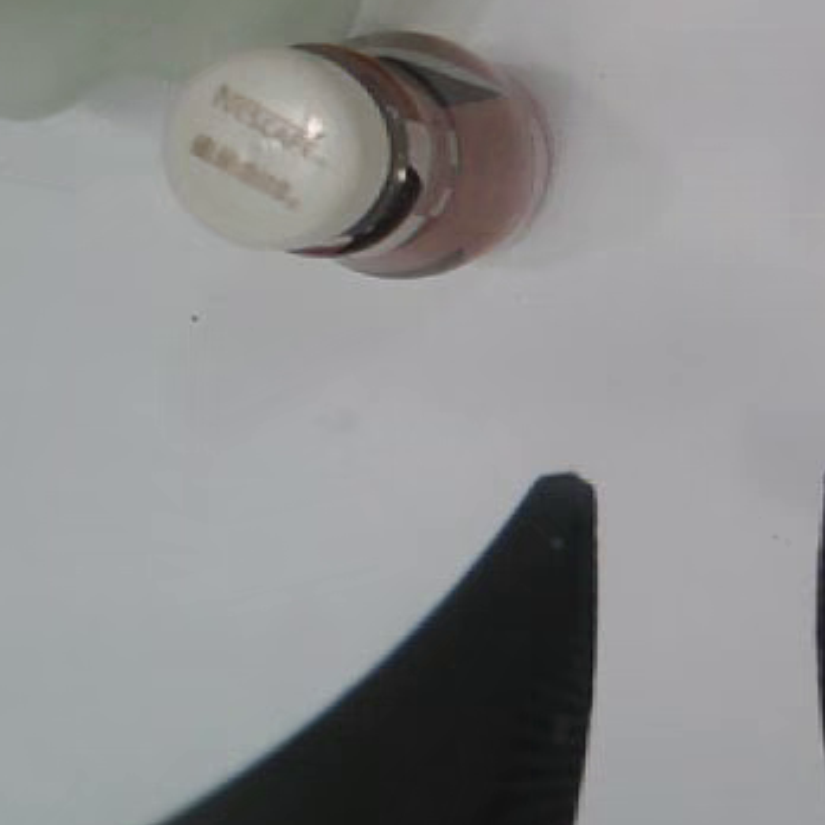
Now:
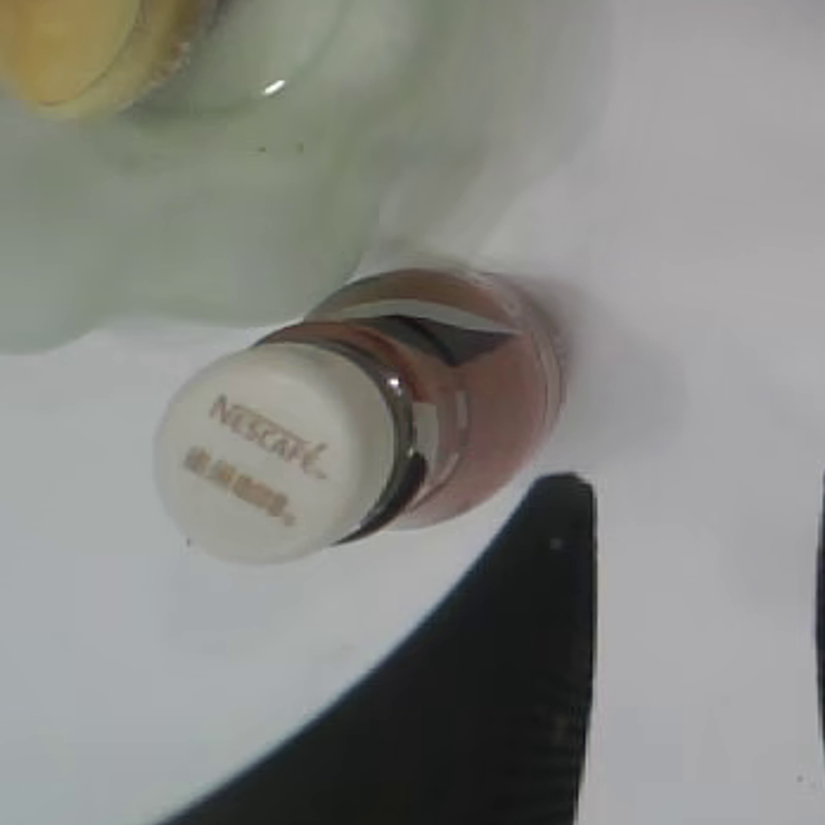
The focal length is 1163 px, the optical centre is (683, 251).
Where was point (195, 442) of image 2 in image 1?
[201, 130]
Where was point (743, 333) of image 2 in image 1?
[725, 120]
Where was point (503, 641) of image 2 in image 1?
on the gripper
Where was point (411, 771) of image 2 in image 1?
on the gripper
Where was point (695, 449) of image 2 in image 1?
[679, 232]
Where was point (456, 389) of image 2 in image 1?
[447, 128]
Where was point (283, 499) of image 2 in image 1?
[285, 185]
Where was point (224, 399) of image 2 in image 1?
[226, 88]
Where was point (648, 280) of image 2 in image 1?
[633, 69]
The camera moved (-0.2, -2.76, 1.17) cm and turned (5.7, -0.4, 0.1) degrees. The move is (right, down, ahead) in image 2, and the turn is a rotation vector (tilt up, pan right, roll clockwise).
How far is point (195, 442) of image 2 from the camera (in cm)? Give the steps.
Same point in image 1: (201, 130)
Lens distortion: small
With the camera's turn undone = (201, 130) rotated by (-5.7, 0.4, -0.1) degrees = (213, 247)
Disparity in y = 247 - 442 = -195 px
Pixels from centre = 247 - 251 = -4 px
Depth = (focal length * move down - pixels from centre * move ahead) / disparity = (1163 * (-2.76) - (-4) * 1.17) / (-195) = (-3209.88 - (-4.68)) / (-195) = -3205.2 / (-195) = 16.4 cm
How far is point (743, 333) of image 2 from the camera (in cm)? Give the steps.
Same point in image 1: (725, 120)
Lens distortion: small
With the camera's turn undone = (725, 120) rotated by (-5.7, 0.4, -0.1) degrees = (733, 236)
Disparity in y = 236 - 333 = -97 px
Pixels from centre = 236 - 251 = -15 px
Depth = (focal length * move down - pixels from centre * move ahead) / disparity = (1163 * (-2.76) - (-15) * 1.17) / (-97) = (-3209.88 - (-17.55)) / (-97) = -3192.33 / (-97) = 32.9 cm
